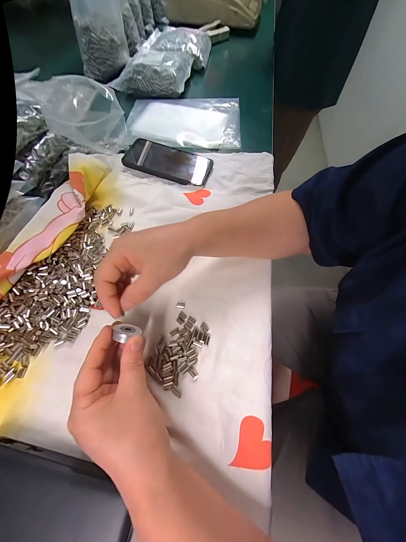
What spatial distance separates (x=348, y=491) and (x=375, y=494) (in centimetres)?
1.9

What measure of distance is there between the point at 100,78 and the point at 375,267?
78.5 cm

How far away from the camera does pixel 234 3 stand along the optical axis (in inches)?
25.23

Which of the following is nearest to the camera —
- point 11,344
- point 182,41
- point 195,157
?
point 11,344

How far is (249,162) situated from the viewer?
16.40 inches

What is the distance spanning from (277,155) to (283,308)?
655 millimetres

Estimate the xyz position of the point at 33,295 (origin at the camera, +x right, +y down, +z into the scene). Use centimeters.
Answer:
(-21.6, 3.1, 25.9)

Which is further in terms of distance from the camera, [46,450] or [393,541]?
[46,450]

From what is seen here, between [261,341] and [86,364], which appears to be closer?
[86,364]

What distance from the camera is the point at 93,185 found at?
345mm

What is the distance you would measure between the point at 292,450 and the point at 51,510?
13.41 inches

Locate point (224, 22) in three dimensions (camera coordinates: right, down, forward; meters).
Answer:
(0.071, -0.840, 0.689)

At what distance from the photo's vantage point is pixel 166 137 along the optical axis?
44.0 cm

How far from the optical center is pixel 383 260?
18.3 cm

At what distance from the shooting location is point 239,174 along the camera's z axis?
0.40 m

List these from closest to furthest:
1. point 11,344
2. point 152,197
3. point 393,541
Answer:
point 393,541
point 11,344
point 152,197

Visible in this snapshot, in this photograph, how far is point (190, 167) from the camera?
384mm

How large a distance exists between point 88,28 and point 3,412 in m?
0.78

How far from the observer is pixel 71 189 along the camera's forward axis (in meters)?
0.31

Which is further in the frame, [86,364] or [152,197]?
[152,197]

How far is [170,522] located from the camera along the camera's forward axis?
0.14m

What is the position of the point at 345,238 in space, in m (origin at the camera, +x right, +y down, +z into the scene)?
(0.154, -0.036, 0.220)
